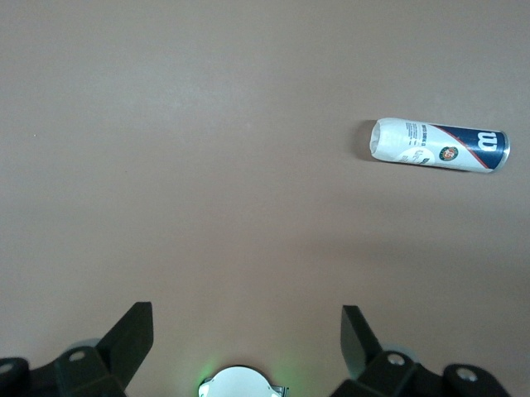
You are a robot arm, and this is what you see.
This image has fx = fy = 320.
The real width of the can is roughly 70 millimeters.
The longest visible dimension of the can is 225 millimeters.
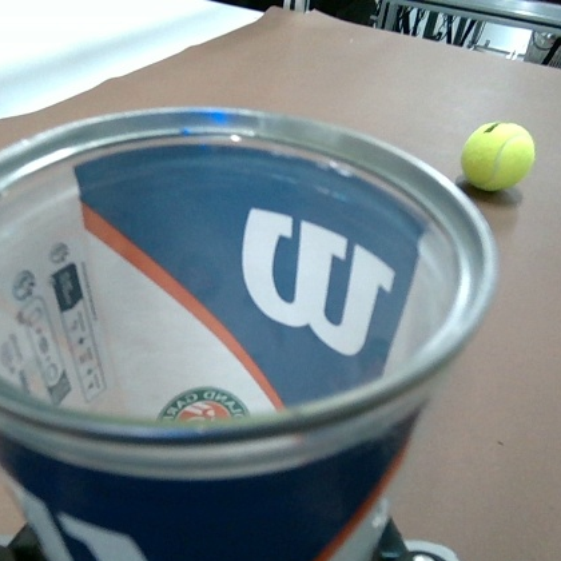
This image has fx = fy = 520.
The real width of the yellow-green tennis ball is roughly 68 millimeters.
